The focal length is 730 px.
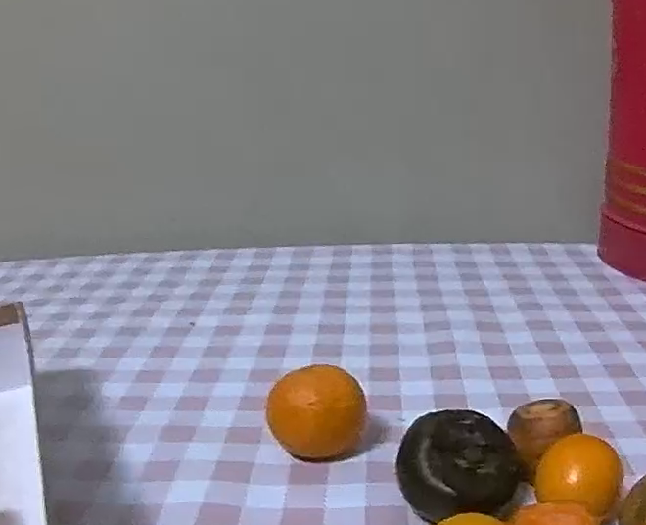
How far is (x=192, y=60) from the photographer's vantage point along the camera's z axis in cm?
58.1

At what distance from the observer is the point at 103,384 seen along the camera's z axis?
13.95 inches

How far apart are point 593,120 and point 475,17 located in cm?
12.7

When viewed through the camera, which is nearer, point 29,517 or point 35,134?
point 29,517

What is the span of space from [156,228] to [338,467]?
0.39m

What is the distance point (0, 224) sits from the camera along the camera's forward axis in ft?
2.08

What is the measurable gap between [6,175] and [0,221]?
0.04 m

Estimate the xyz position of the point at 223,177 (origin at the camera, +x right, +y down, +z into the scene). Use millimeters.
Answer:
(-83, -71, 605)

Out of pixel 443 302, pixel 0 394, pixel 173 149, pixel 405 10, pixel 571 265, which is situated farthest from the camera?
pixel 173 149

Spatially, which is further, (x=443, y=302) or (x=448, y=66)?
(x=448, y=66)

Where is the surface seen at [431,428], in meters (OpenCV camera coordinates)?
(0.037, 0.056, 0.241)

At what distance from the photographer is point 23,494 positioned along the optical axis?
25.9cm

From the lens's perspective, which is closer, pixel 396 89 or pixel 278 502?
pixel 278 502

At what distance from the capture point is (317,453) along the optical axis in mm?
273

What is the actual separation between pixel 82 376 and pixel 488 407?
8.14 inches

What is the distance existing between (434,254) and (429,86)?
137 millimetres

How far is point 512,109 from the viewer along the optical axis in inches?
22.32

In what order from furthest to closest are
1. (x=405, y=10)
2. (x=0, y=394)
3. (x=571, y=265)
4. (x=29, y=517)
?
(x=405, y=10), (x=571, y=265), (x=0, y=394), (x=29, y=517)

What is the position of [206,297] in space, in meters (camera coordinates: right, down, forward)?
(-0.076, 0.022, 0.475)

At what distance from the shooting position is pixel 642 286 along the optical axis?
0.46 m

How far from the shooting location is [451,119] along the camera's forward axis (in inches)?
22.59

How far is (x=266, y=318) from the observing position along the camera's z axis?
0.43 metres

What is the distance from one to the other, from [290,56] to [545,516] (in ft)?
1.50
